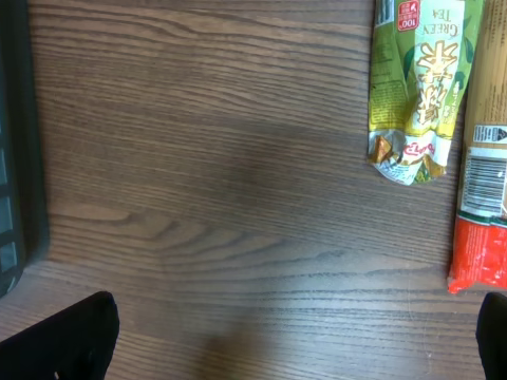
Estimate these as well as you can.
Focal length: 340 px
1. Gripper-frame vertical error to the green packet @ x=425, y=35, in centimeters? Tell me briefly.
The gripper should go 6.7 cm up.
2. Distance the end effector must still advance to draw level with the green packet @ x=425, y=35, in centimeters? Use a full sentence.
Ignoring sideways offset, the green packet @ x=425, y=35 is ahead of the fingertips along the gripper's axis by 13.5 cm.
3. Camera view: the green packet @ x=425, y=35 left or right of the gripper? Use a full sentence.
Relative to the end effector, the green packet @ x=425, y=35 falls on the right.
